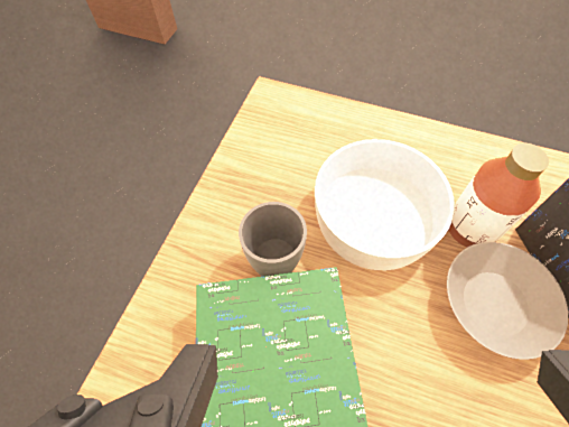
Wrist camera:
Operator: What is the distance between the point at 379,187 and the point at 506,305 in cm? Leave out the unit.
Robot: 17
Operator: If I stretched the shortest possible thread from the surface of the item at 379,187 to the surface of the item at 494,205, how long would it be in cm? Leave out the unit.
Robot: 1
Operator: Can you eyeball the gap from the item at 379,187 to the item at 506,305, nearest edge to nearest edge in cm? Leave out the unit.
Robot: 2
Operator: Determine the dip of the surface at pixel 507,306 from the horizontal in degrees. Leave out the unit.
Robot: 0
